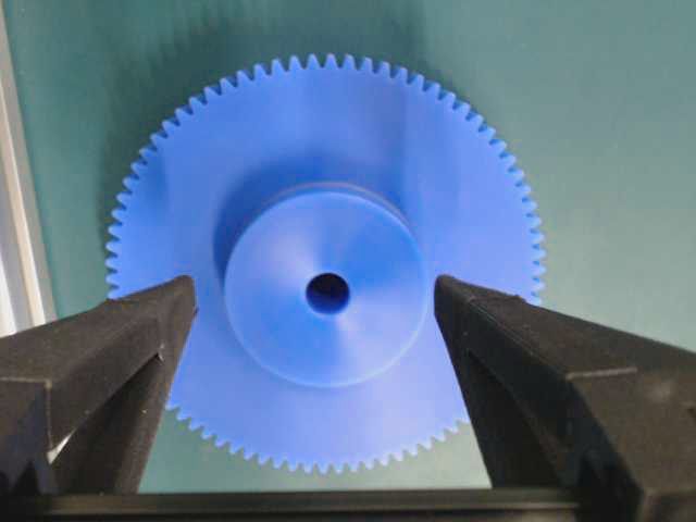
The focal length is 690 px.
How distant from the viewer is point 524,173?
0.21 m

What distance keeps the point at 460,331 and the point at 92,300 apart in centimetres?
12.5

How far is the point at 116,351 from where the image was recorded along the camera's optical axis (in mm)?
114

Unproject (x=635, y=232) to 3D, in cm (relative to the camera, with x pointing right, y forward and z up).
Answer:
(9.5, 21.9, 0.8)

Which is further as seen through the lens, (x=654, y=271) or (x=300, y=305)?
(x=654, y=271)

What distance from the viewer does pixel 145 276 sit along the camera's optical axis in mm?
203

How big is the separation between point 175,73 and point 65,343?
0.362 ft

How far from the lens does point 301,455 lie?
22.4 cm

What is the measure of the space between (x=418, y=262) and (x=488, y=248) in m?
0.02

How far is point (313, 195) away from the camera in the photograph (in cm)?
18.9

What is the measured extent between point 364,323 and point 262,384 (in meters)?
0.04

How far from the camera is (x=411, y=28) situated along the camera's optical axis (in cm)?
19.7

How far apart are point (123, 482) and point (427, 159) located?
0.12 metres

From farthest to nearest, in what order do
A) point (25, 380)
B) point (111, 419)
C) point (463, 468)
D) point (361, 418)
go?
point (463, 468) → point (361, 418) → point (111, 419) → point (25, 380)

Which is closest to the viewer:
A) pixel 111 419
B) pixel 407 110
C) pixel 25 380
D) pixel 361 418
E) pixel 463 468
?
pixel 25 380

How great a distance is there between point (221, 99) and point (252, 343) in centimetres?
6.9

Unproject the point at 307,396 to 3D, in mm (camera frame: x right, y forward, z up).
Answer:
(-9, 215, -44)

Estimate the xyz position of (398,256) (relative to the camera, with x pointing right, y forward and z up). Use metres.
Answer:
(0.018, 0.195, 0.000)

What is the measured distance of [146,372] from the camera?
0.14 metres

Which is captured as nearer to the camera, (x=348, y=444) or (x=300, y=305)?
(x=300, y=305)

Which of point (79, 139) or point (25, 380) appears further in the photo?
point (79, 139)

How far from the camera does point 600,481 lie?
0.297 feet

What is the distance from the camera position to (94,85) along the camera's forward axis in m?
0.20
